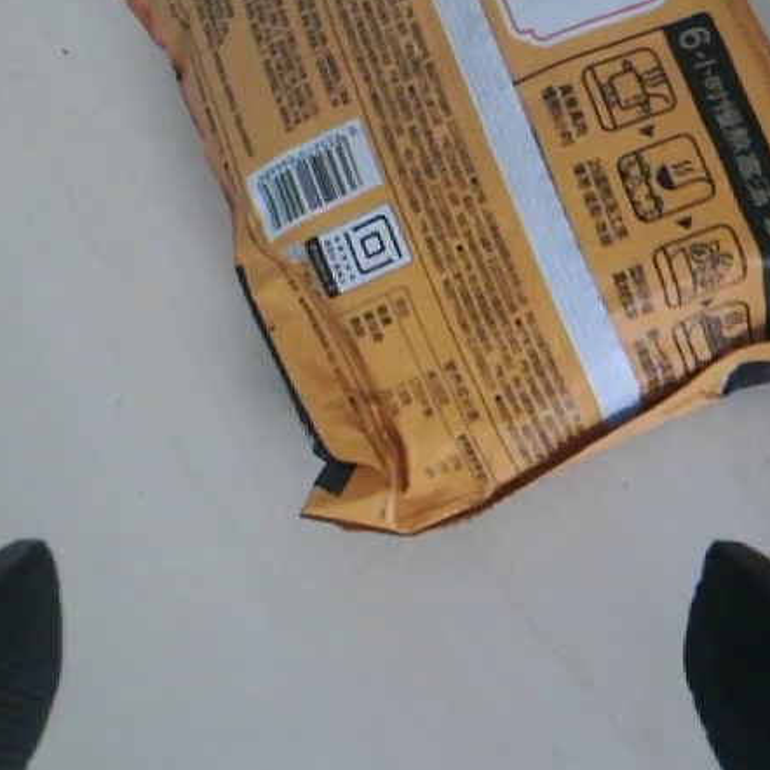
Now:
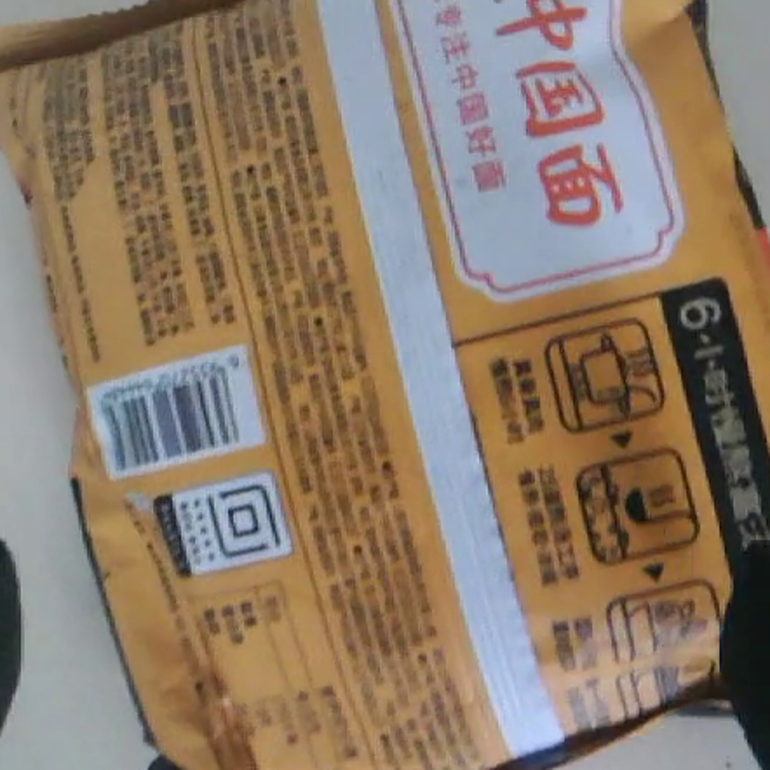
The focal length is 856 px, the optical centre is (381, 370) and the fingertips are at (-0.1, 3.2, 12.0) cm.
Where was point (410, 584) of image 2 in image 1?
[502, 266]
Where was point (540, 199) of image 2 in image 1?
out of view
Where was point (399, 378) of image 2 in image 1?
[476, 116]
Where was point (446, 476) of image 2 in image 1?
[519, 178]
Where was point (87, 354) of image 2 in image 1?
[243, 154]
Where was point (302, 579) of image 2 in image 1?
[421, 279]
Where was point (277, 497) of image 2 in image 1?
[396, 221]
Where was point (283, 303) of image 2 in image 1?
[383, 81]
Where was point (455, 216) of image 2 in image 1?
out of view
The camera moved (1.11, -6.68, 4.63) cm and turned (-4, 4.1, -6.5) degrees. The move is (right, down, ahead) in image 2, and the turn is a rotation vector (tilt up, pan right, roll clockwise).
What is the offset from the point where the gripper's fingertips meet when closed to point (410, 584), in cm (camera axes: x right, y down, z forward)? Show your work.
Match in image 1: (502, 266)
Lens distortion: small
Corrected for the turn = (502, 266) rotated by (4, -4.1, 6.5) degrees = (455, 217)
Shift in y = 217 - 584 = -367 px
Pixels from centre = 217 - 370 = -153 px
Depth = (focal length * move down - pixels from centre * move ahead) / shift = (856 * (-6.68) - (-153) * 4.63) / (-367) = (-5718.08 - (-708.39)) / (-367) = -5009.69 / (-367) = 13.7 cm
Right of the camera = (x - centre x) * depth / focal length = (410 - 381) * 13.7 / 856 = 0.5 cm
Down from the camera = (y - centre y) * depth / focal length = (584 - 370) * 13.7 / 856 = 3.4 cm
From the fingertips = (right, down, depth) - fingertips = (0.5, 3.4, 13.7) - (-0.1, 3.2, 12.0) = (0.6, 0.2, 1.7) cm
Would closing now pinch that exact spot? maybe
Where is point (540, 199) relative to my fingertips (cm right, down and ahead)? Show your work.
Match in image 1: out of view, so can't triangulate
Depth ≈ 13.4 cm
Right of the camera = (x - centre x) * depth / focal length = (540 - 381) * 13.4 / 856 = 2.5 cm
Down from the camera = (y - centre y) * depth / focal length = (199 - 370) * 13.4 / 856 = -2.7 cm
From the fingertips = (right, down, depth) - fingertips = (2.5, -2.7, 13.4) - (-0.1, 3.2, 12.0) = (2.6, -5.9, 1.4) cm
Would closing now pinch that exact spot? no
